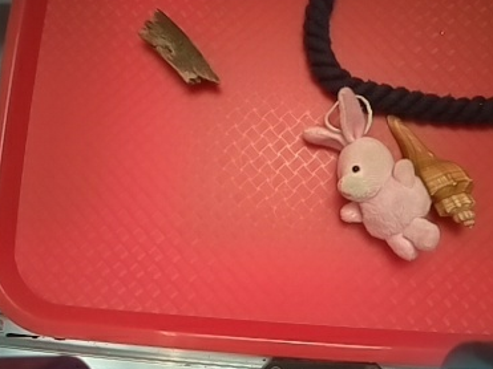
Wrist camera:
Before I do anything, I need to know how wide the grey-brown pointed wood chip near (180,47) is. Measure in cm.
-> 2.1 cm
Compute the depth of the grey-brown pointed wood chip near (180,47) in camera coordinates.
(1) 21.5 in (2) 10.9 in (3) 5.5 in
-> 2
